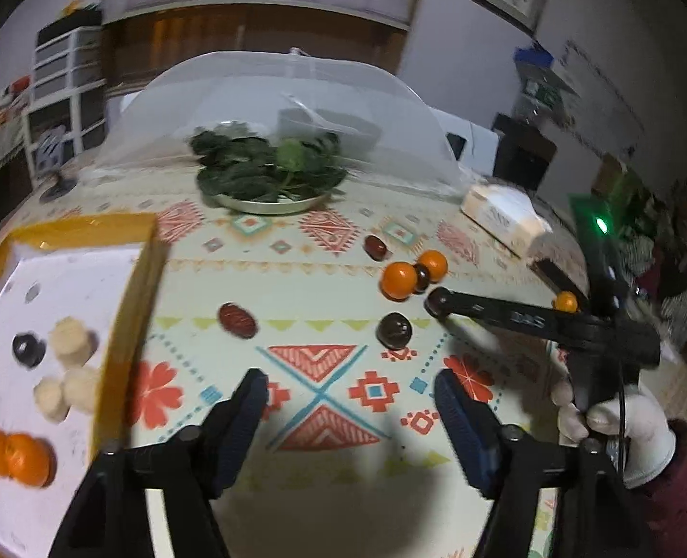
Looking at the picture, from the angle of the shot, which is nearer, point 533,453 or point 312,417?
point 533,453

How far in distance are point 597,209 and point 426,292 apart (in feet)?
0.616

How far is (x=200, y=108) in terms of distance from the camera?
0.417 m

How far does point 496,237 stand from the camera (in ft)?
1.407

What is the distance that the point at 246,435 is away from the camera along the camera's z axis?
0.085 metres

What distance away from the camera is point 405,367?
21.7 centimetres

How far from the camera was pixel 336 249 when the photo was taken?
31.4 centimetres

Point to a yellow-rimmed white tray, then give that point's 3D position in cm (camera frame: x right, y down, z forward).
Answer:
[150,277], at (-16.0, -0.3, 20.6)

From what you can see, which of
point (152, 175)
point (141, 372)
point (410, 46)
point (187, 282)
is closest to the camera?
point (141, 372)

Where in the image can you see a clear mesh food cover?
[277,95]

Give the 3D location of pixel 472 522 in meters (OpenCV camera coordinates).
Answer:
(0.084, 0.158, 0.129)

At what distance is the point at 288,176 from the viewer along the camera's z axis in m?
0.335

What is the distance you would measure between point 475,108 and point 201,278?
5.609 ft

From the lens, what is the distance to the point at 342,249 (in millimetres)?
314

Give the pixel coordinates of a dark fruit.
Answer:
[28,349]

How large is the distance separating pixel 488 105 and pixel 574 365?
5.687ft

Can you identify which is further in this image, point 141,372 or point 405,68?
point 405,68

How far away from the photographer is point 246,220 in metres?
0.321

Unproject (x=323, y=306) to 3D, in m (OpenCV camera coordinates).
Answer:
(-0.017, 0.023, 0.248)

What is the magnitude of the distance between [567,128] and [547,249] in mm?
1865
